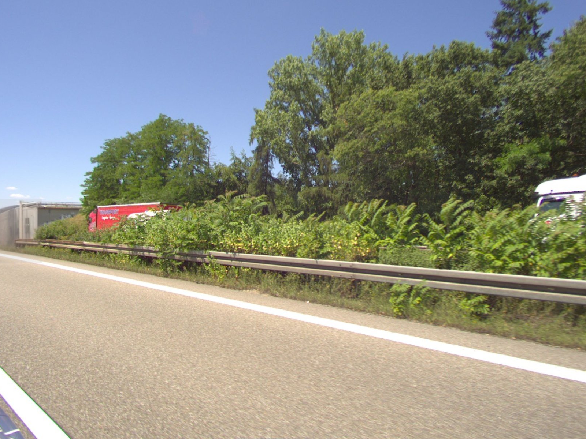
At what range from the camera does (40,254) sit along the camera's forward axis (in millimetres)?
16056

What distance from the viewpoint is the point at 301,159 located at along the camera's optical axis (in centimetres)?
5170

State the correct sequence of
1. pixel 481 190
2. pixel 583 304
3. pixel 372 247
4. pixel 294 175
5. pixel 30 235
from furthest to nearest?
pixel 294 175 → pixel 481 190 → pixel 30 235 → pixel 372 247 → pixel 583 304

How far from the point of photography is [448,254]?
6.48m

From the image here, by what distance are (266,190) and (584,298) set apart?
175 feet

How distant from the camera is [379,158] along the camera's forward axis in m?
32.6

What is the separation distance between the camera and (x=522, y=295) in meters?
5.10

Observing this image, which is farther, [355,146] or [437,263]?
[355,146]

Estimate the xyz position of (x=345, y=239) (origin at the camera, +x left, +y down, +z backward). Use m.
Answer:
(-1.08, 0.40, -7.69)

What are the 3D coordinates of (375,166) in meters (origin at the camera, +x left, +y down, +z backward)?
(-7.57, -4.74, -34.11)

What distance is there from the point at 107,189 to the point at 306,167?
37.5 metres

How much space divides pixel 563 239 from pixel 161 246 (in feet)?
29.5

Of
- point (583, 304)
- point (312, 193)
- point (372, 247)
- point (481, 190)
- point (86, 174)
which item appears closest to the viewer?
point (583, 304)

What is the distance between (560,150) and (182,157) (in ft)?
144

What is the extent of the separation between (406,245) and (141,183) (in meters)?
56.0

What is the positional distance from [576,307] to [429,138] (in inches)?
1036

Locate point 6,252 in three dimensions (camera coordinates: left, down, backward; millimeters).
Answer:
(15632, 1745, -19092)

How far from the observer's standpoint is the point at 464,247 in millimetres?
6469

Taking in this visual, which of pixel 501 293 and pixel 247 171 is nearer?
pixel 501 293

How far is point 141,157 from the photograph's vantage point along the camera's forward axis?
213ft

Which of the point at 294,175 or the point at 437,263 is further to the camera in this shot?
the point at 294,175

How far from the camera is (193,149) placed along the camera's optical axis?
174ft

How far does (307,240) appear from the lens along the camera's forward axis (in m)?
7.62
